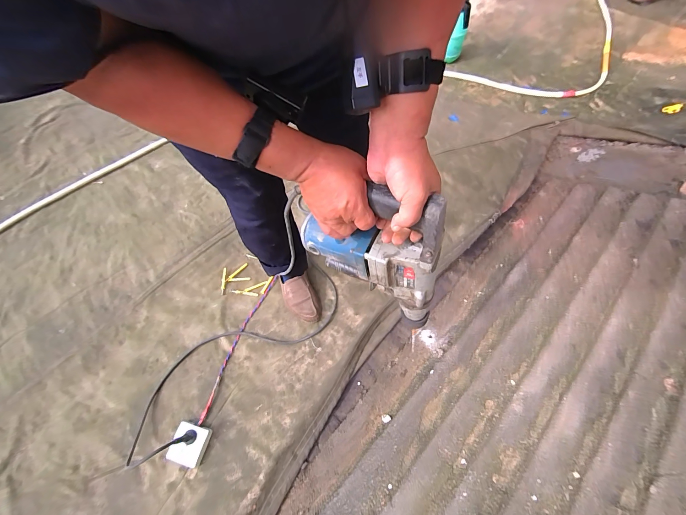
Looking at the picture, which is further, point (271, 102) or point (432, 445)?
point (432, 445)

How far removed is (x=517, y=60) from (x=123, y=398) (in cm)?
225.6

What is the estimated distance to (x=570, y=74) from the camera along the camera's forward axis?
1.456 metres

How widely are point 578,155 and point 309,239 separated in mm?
1283

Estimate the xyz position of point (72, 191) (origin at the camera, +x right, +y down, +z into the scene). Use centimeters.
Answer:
(-112.6, -27.4, 122.5)

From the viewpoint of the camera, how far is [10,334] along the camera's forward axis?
0.938 metres

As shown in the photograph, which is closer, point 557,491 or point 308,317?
point 557,491

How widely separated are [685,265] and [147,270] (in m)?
1.630

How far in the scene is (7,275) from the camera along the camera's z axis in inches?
40.74

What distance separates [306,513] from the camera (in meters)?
0.689

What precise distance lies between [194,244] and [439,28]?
1055 millimetres

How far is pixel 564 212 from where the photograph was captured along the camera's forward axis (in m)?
1.036

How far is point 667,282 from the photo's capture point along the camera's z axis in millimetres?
766

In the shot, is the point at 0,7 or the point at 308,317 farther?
the point at 308,317

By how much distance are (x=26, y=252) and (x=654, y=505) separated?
187.5cm

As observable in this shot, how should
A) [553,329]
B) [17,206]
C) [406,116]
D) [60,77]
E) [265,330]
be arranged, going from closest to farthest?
1. [60,77]
2. [406,116]
3. [553,329]
4. [265,330]
5. [17,206]

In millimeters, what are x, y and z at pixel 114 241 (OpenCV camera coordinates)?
(-850, -59, 1095)

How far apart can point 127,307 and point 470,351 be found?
1.090 meters

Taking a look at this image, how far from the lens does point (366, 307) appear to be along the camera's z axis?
3.114ft

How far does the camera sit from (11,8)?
0.166 metres

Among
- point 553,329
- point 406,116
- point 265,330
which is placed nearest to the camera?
point 406,116

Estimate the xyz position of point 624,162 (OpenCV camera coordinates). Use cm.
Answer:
(104.2, -35.0, 108.9)

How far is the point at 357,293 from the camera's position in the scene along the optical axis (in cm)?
97.3
